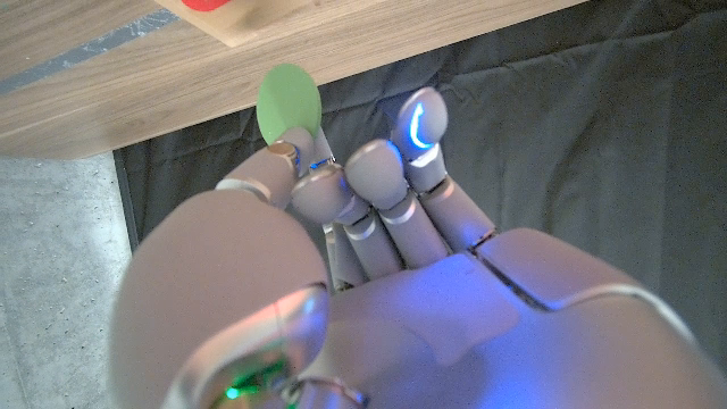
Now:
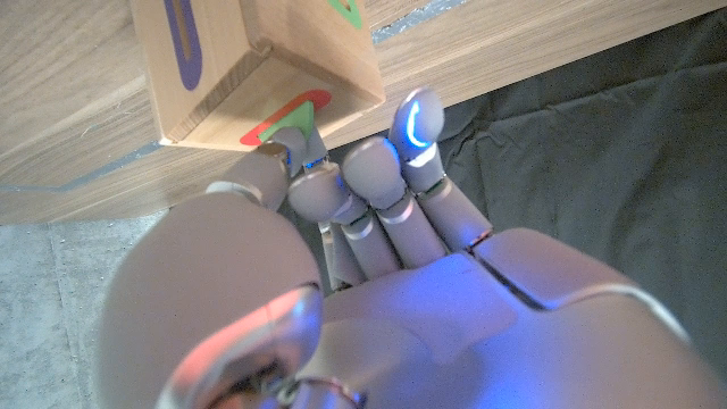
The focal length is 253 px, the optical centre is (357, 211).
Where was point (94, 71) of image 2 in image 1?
out of view
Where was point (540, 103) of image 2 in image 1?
[498, 60]
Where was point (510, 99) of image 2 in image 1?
[472, 53]
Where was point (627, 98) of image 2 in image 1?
[572, 62]
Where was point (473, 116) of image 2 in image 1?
[438, 68]
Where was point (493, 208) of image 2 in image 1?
[451, 161]
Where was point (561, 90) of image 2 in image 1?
[518, 48]
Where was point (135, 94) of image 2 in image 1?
out of view
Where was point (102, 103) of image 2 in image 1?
out of view
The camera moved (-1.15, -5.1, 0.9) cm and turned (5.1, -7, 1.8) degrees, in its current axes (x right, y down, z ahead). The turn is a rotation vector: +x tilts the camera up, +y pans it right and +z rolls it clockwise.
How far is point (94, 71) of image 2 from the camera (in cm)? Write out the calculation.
In image 1: out of view, so can't triangulate
Depth ≈ 19.0 cm
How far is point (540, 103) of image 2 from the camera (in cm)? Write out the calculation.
In image 1: (498, 60)
Lens distortion: small, but non-square pixels can throw off triangulation
Depth ≈ 44.6 cm
